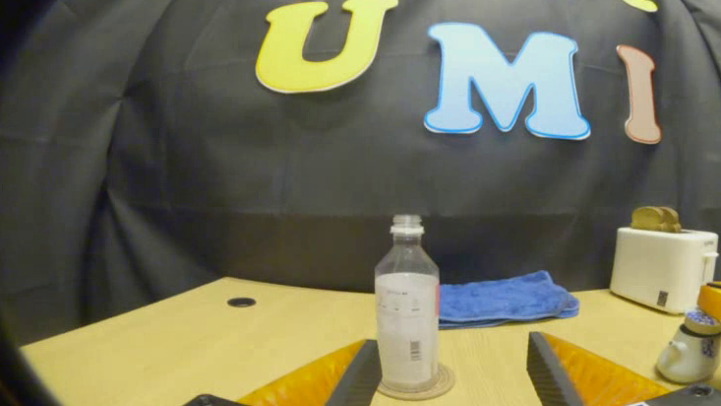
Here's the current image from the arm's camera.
Q: Can you tell how far the small white teapot located at (x=683, y=354) is from the camera?
A: About 154 millimeters
Q: Figure out the depth difference between the spot at pixel (x=511, y=46) and the closer round coaster located at (x=442, y=382)
A: About 293 millimeters
Q: Could you estimate how far the spot at pixel (x=283, y=353) is from the camera?
A: About 397 millimeters
Q: Estimate the camera's range to the spot at pixel (x=367, y=113).
A: About 659 millimeters
